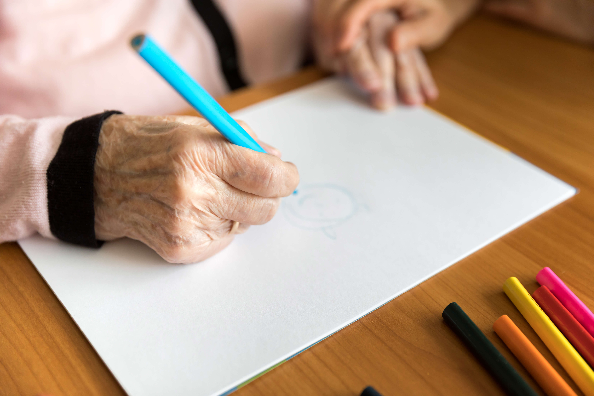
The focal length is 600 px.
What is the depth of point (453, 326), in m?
0.344
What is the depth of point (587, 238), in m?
0.407
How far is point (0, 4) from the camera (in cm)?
48.3
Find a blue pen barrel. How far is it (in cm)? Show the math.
Position in the image: (193, 92)
Edge pixels: (134, 37), (265, 152)
Apparent size = sqrt((265 - 134)^2 + (152 - 37)^2) = 174 px
Real size ≈ 9.2 cm
Depth = focal length * real size / apparent size = 600 * 9.2 / 174 = 31.7 cm
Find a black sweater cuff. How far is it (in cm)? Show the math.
Position in the image: (75, 183)
Edge pixels: (68, 241), (82, 119)
Apparent size = sqrt((82 - 68)^2 + (241 - 119)^2) = 123 px
Real size ≈ 7.6 cm
Depth = focal length * real size / apparent size = 600 * 7.6 / 123 = 37.1 cm
